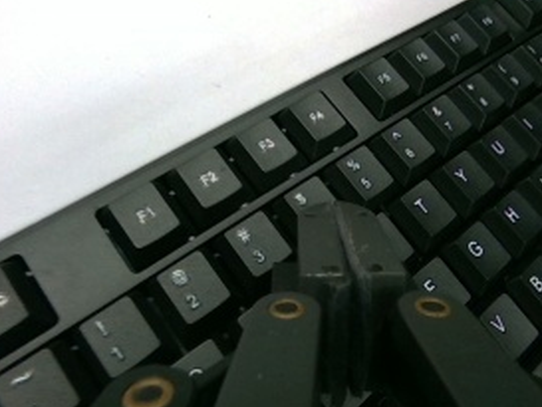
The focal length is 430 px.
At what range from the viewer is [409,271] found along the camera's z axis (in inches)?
4.58

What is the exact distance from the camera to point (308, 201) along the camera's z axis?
116 millimetres

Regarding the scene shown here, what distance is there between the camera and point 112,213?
0.353ft

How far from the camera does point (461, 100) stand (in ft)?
0.46

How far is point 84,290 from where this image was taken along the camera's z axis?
10.2 cm

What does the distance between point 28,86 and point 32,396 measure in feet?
0.33

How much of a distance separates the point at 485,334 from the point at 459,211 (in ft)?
0.24

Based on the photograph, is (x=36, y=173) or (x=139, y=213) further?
(x=36, y=173)

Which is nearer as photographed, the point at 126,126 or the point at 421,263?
the point at 421,263

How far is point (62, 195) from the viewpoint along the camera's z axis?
0.13m

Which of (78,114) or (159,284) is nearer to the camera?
(159,284)

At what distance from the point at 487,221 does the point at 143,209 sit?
0.10 m

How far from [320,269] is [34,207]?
9.3 centimetres

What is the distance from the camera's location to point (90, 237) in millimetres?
108

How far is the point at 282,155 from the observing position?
0.394 ft

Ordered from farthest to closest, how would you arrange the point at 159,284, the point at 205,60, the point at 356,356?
the point at 205,60 > the point at 159,284 > the point at 356,356

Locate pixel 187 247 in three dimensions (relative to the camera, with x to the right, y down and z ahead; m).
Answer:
(-0.021, 0.011, 0.110)

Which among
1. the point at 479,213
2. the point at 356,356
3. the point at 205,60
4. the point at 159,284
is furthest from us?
the point at 205,60

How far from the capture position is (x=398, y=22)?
0.18m

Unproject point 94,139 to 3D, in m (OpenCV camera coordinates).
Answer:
(-0.056, -0.020, 0.140)

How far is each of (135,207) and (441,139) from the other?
3.68 inches

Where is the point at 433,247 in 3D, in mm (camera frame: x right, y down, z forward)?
(47, 13, 121)

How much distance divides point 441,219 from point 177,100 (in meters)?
0.10
